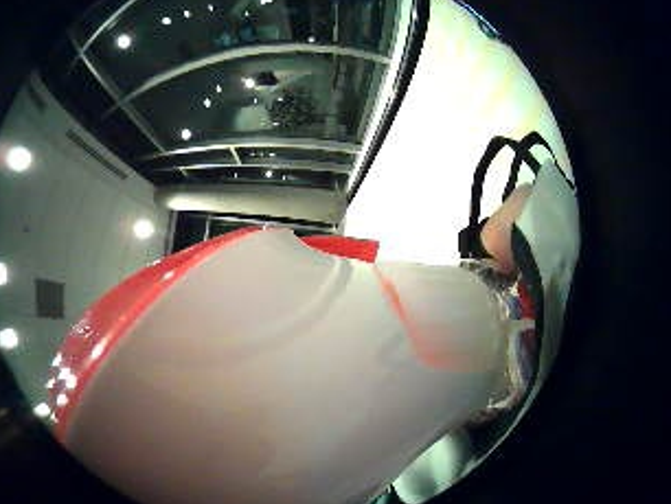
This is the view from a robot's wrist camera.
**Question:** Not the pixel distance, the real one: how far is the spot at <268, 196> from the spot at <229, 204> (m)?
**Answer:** I get 0.71 meters.

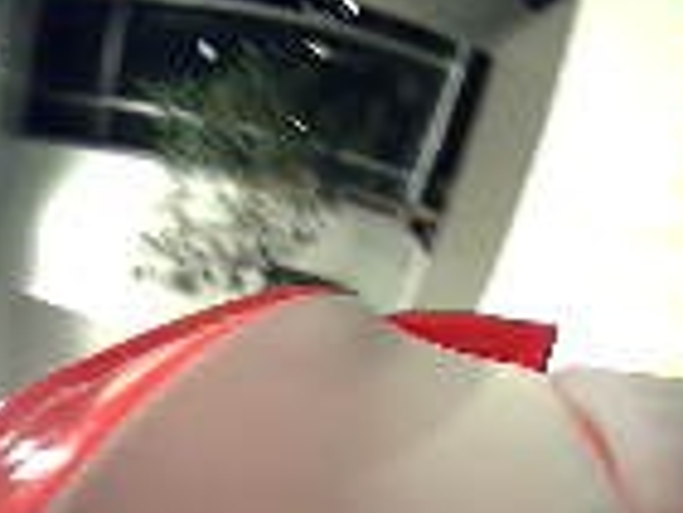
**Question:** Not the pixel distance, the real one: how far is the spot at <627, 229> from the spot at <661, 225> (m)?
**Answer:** I get 0.06 meters.

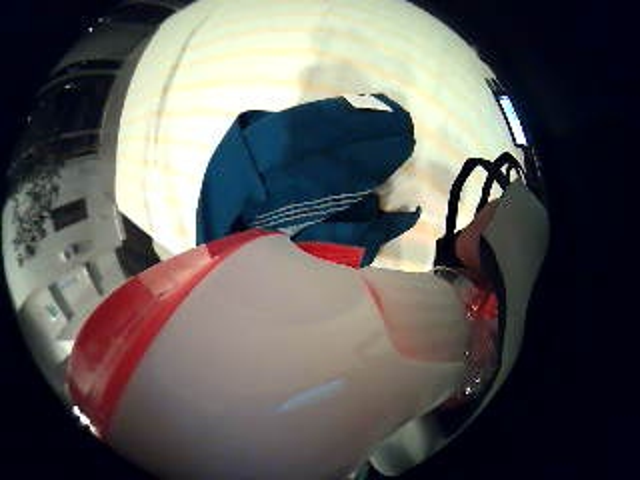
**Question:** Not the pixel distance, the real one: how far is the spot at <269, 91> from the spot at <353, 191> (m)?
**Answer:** I get 0.20 meters.

